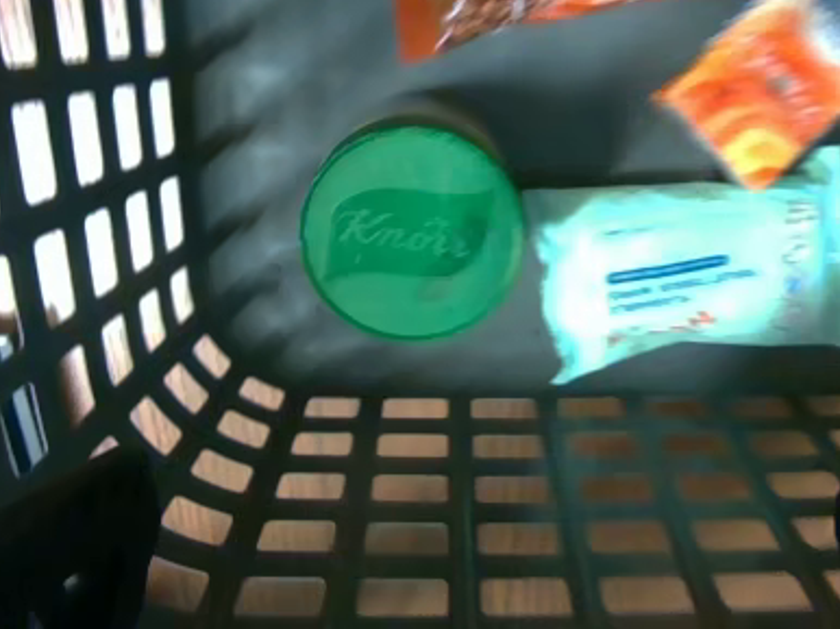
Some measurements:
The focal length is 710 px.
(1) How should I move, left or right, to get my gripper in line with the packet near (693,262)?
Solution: Right.
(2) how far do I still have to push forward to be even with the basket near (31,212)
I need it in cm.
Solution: 9.7 cm.
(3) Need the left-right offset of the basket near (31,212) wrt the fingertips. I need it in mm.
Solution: Left by 121 mm.
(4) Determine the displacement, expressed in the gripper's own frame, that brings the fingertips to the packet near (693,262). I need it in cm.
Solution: Right by 7.9 cm, down by 5.9 cm and forward by 17.5 cm.
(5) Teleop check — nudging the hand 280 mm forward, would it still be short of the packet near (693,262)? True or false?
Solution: False.
